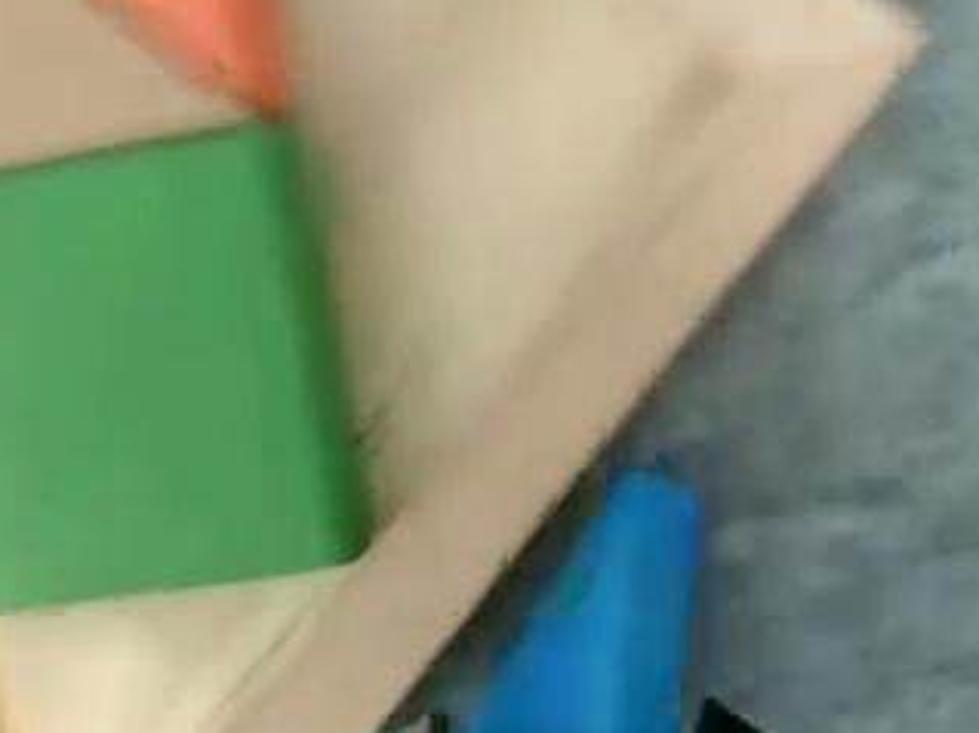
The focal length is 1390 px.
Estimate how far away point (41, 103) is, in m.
0.11
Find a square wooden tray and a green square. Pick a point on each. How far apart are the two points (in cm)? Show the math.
Square wooden tray: pixel (583, 60), depth ~ 11.4 cm
Green square: pixel (109, 334), depth ~ 11.6 cm
Difference in the image plane ~ 4.5 cm
Depth difference = 11.6 - 11.4 = 0.2 cm
Straight-line distance = sqrt(difference in the image plane**2 + depth difference**2) = sqrt(4.5**2 + 0.2**2) = 4.5 cm
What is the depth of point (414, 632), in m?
0.13
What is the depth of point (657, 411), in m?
0.12
